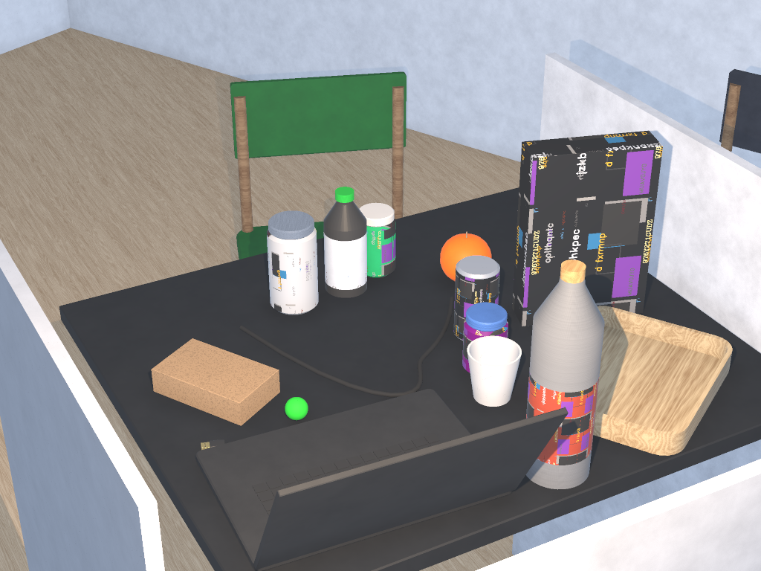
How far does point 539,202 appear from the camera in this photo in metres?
1.940

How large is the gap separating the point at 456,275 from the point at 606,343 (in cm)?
25.4

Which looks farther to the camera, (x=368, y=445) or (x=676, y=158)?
(x=676, y=158)

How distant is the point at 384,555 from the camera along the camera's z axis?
1.613 metres

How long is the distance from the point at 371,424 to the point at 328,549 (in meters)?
0.246

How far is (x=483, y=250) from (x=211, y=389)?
0.530 m

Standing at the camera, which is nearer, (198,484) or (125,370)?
(198,484)

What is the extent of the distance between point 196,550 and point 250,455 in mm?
1299

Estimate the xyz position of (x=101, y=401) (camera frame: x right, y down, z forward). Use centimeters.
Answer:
(-73.2, 30.3, 346.6)

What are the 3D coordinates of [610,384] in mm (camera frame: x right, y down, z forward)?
(333, 144, 1912)

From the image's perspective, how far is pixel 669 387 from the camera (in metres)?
1.906

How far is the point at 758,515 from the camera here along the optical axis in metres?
1.519

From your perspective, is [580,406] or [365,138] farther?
[365,138]

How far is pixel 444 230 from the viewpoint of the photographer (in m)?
2.313

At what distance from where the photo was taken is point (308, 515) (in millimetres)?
1487

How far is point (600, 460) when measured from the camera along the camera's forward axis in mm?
1768

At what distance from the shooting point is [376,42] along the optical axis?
4.842 m
